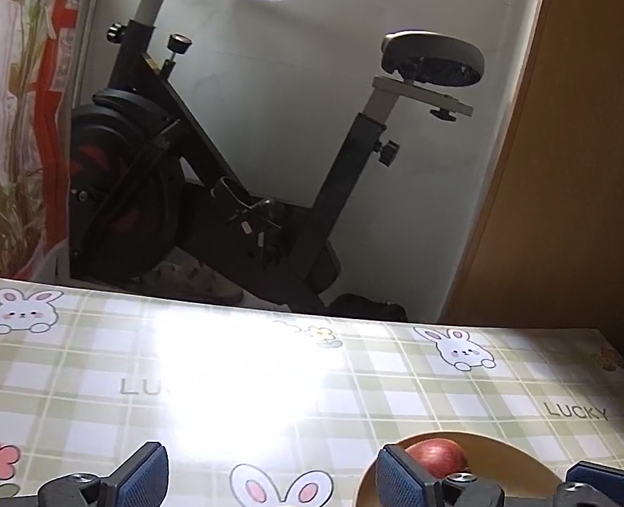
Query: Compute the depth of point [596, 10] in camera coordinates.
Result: 55.8 centimeters
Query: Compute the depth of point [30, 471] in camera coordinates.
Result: 28.9 centimeters
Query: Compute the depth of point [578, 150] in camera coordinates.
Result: 62.9 centimeters
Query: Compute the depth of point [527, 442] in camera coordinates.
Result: 43.0 centimeters
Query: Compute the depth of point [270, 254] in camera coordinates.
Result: 115.6 centimeters
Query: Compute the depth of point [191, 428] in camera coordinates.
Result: 36.6 centimeters
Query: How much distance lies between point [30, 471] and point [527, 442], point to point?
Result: 41.8 centimeters
